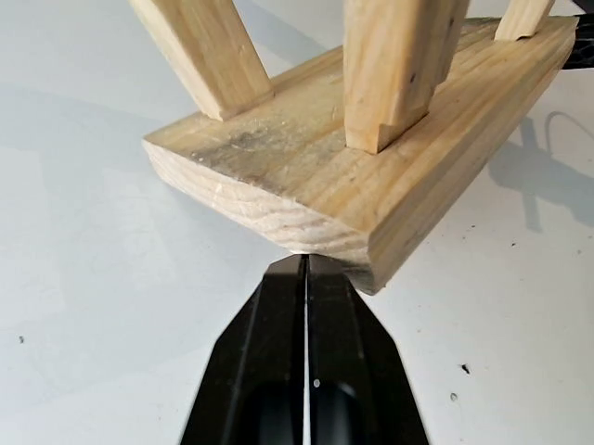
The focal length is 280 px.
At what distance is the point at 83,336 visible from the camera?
4.82 inches

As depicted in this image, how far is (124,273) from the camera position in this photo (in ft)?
0.45

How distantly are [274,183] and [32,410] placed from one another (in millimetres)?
129

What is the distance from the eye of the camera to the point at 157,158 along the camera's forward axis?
14.4 centimetres

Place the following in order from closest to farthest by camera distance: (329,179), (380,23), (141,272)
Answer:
(380,23)
(329,179)
(141,272)

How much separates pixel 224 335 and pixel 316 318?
0.071 feet

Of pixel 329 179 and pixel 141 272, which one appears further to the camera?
pixel 141 272

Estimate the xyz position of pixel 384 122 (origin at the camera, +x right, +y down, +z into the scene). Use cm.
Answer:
(2.7, -3.9, 9.3)

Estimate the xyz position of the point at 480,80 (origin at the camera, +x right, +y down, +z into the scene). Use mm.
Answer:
(84, -77, 134)

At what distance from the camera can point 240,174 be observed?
104 millimetres

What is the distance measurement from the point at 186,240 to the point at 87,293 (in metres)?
0.05

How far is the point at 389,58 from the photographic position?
0.08 m

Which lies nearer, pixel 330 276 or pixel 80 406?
pixel 330 276

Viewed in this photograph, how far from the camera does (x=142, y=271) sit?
0.14 metres

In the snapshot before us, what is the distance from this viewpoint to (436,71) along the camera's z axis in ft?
0.30

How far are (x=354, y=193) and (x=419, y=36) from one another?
0.04 m

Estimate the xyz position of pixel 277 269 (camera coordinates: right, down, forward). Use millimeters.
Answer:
(-8, 8, 85)

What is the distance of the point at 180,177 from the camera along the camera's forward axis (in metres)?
0.14

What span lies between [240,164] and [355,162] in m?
0.04

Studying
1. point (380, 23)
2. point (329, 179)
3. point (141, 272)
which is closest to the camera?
point (380, 23)

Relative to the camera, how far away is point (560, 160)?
26.2cm

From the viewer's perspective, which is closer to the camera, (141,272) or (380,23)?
(380,23)

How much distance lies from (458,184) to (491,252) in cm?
10.7
